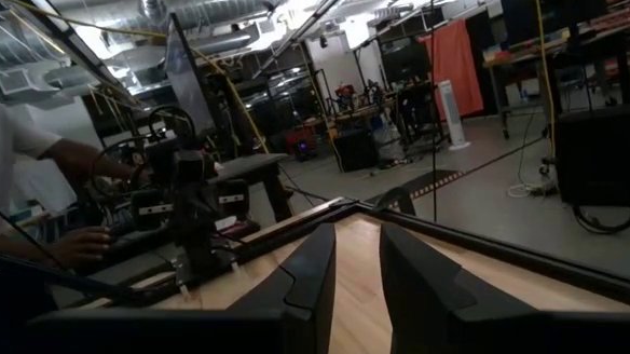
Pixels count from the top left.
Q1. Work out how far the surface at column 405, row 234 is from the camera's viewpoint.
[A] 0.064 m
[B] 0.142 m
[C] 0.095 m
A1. [C] 0.095 m

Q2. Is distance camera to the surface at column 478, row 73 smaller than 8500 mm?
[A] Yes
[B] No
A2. [A] Yes

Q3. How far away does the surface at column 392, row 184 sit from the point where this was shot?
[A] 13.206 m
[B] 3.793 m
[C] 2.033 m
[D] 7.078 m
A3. [B] 3.793 m

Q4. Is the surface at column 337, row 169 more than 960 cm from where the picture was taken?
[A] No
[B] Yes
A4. [A] No

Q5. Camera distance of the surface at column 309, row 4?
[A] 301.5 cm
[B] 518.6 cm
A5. [B] 518.6 cm

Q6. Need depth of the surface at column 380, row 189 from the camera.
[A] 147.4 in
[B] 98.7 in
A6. [A] 147.4 in

